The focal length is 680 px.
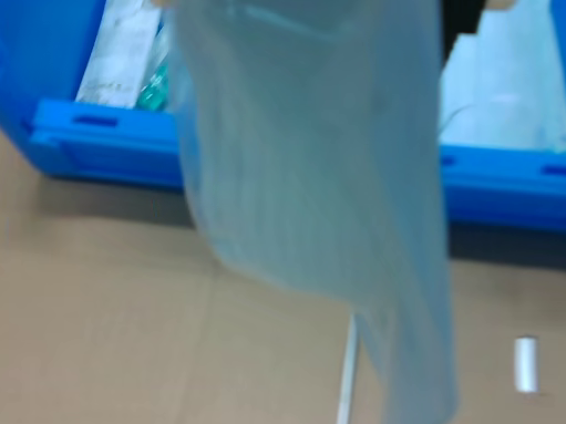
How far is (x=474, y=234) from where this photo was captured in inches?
13.09

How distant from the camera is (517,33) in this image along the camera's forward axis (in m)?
0.380

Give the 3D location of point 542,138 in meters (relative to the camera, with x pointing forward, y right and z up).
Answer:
(0.344, 0.130, 0.037)

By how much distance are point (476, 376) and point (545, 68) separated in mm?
174

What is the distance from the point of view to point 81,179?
1.160ft

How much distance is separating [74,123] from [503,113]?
0.212 m

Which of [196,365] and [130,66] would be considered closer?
[196,365]

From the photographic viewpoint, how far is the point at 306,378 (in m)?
0.298

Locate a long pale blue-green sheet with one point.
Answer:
(316, 164)

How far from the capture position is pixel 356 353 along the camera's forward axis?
304 mm

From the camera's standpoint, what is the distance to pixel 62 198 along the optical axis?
34.9cm

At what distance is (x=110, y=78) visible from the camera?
36.5cm

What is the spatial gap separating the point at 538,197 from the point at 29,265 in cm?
23.6

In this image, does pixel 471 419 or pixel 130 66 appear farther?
pixel 130 66

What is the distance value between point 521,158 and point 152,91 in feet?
0.614

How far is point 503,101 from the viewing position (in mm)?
356

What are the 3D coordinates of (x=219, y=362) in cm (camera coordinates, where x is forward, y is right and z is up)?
(30.1, -2.8, -6.6)
